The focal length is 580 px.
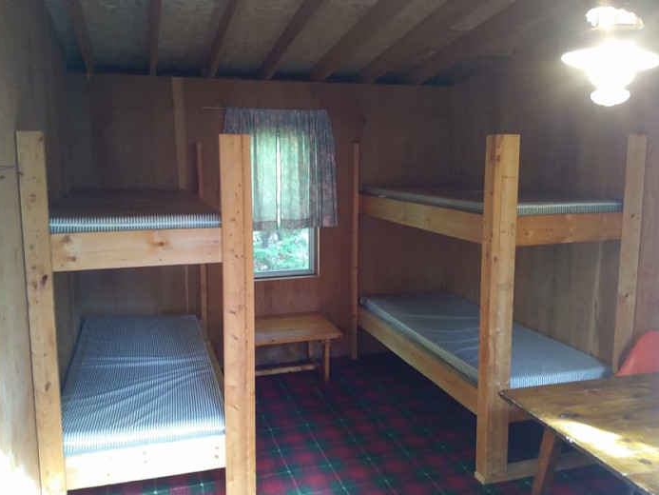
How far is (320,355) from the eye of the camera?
4805 mm

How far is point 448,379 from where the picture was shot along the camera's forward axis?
333cm

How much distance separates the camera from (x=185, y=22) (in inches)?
136

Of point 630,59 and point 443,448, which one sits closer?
point 630,59

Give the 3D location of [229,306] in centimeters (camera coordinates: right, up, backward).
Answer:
(-42, -24, -241)

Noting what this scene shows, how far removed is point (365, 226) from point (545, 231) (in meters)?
2.08

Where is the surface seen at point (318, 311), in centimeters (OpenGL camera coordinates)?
(-9, -53, -479)

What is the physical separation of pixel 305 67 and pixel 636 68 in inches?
118

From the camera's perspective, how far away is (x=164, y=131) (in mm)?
4220

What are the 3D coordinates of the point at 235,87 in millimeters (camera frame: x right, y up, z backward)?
(-706, 1201, -4338)

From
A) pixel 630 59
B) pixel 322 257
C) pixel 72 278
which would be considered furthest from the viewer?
pixel 322 257

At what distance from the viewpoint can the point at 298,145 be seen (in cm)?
446

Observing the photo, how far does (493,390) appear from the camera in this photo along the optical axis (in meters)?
2.91

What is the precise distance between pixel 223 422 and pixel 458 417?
5.97 feet

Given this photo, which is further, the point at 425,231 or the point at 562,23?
the point at 425,231

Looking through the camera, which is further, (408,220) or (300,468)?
(408,220)

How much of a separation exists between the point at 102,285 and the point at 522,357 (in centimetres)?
289

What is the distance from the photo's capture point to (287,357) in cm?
474

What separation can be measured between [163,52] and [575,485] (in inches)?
140

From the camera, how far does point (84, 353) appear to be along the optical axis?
3.34 meters

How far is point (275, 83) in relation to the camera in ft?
14.5

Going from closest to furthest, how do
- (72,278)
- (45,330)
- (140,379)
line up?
(45,330) < (140,379) < (72,278)

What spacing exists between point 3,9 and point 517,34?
116 inches
